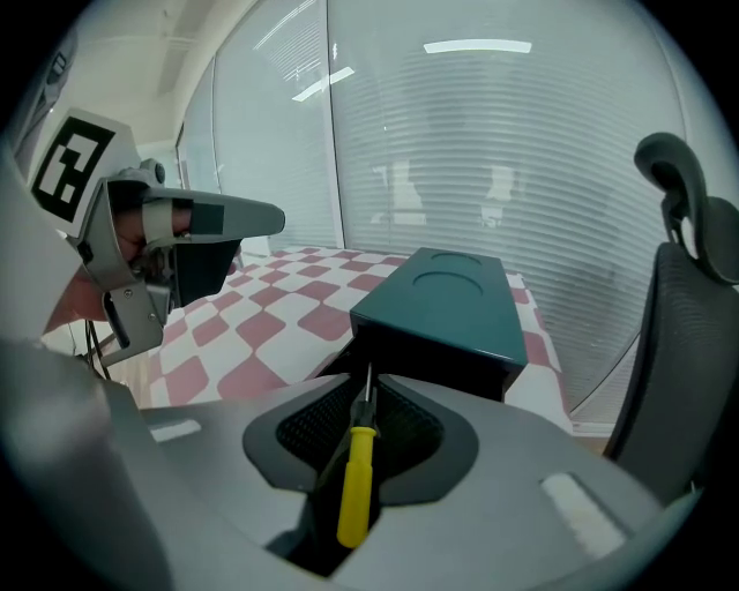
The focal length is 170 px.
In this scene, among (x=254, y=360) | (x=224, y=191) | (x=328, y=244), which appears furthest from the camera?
(x=224, y=191)

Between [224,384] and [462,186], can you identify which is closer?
[224,384]

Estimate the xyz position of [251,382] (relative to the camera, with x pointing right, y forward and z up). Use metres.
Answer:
(-0.132, 0.160, -0.105)

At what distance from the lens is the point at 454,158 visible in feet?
1.08

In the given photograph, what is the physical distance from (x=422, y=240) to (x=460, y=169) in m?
0.21

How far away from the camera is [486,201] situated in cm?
33.8

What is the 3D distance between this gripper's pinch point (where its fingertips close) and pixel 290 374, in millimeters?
113

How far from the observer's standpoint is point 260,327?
0.24 meters

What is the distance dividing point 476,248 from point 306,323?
42.8cm

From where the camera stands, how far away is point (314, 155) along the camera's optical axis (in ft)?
1.60

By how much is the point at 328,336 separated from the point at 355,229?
421mm

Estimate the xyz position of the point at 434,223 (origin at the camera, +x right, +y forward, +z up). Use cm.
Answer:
(17.4, 42.7, 17.4)

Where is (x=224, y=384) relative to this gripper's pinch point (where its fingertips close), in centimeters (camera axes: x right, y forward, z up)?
(-16.0, 4.6, -5.8)

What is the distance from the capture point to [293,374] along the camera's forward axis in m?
0.17

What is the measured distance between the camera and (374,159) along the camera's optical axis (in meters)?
0.42

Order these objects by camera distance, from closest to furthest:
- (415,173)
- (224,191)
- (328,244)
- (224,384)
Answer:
(224,384) < (415,173) < (328,244) < (224,191)

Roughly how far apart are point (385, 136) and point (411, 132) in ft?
0.24

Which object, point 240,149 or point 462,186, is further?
point 240,149

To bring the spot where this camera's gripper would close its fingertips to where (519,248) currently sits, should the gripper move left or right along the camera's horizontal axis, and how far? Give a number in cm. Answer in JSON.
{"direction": "right", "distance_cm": 37.4}

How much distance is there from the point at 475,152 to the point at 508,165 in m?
0.08

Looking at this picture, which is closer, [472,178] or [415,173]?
[472,178]

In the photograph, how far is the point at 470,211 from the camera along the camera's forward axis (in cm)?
36.9

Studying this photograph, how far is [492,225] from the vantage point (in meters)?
0.36

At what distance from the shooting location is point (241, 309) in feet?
0.94

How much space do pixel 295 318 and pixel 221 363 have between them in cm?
12.6

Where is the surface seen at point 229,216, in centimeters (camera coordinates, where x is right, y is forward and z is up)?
(-8.3, 8.3, 4.3)

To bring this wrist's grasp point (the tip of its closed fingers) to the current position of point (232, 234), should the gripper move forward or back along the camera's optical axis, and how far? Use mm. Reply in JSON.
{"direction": "back", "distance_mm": 18}
